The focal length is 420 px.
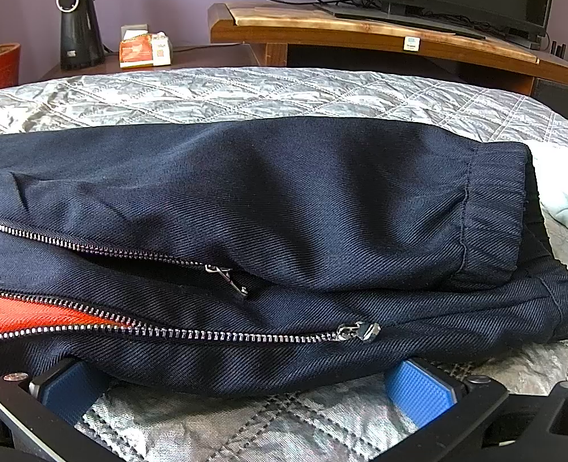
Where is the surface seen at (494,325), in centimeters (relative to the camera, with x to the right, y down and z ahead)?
(7.0, 3.0, 12.6)

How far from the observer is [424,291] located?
131 millimetres

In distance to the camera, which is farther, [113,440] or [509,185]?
[509,185]

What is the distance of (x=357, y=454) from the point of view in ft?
0.372

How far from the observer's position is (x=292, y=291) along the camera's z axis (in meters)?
0.126

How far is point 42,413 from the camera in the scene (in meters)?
0.068

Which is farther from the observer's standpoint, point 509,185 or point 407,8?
point 407,8

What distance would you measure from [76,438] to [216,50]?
3.691 ft

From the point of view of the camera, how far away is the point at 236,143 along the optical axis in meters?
0.154

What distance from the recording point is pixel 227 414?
0.122m

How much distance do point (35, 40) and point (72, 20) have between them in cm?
29.9

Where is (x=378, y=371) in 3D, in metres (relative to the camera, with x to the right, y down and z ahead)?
(0.029, 0.042, 0.123)

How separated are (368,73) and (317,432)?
0.424 meters

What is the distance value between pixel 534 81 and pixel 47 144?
1256 mm

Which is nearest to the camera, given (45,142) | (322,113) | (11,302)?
(11,302)

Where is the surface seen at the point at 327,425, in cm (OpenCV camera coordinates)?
(1.4, 5.9, 12.1)

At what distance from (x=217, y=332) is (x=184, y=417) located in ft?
0.104

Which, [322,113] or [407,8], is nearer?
[322,113]

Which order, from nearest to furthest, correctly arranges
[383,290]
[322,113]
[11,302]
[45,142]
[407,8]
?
1. [11,302]
2. [383,290]
3. [45,142]
4. [322,113]
5. [407,8]

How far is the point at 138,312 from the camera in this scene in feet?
0.358

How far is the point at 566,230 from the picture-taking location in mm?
227

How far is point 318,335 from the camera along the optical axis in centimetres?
11.9

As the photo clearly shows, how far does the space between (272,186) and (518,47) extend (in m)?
1.303
